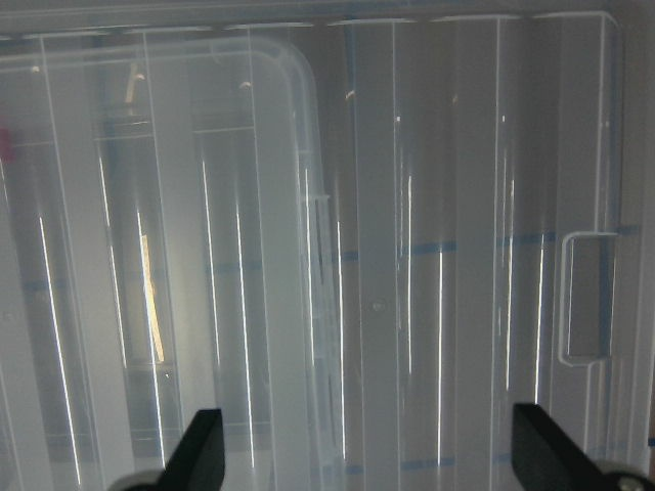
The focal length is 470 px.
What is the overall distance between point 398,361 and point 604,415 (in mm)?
235

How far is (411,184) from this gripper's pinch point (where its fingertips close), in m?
0.34

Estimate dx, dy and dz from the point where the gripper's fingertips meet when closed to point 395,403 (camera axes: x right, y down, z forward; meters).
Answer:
(0.056, 0.114, 0.351)

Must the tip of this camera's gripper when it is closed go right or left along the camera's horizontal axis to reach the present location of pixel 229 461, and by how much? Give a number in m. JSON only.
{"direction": "left", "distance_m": 0.123}

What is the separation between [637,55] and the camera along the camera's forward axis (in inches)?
17.93

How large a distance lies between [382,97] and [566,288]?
27.4 cm

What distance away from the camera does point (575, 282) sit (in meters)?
0.49

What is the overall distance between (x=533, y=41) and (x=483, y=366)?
0.33 metres

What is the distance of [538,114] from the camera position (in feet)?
1.52

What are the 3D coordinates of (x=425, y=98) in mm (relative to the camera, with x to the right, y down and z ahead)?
(89, -140, 461)

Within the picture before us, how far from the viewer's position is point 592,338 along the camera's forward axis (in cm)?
50.0

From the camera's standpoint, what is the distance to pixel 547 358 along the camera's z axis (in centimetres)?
50.4

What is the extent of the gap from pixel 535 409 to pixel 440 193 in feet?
1.16

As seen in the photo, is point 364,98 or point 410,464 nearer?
point 364,98

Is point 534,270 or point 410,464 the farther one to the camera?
point 410,464

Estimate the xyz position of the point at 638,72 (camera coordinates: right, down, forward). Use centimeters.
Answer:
(29.7, -16.6, 45.8)

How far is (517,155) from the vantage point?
470mm

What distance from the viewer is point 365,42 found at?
1.485 feet

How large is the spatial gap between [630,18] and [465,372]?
0.39 m

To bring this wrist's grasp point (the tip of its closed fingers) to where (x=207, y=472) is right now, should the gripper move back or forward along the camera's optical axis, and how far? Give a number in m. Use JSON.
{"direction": "back", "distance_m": 0.033}

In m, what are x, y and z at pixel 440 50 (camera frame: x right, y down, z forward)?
(0.103, -0.184, 0.454)

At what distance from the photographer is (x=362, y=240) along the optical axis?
19.00 inches

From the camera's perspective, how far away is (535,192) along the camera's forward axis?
476mm

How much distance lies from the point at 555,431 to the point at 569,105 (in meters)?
0.42

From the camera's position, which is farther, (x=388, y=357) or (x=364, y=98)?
(x=388, y=357)
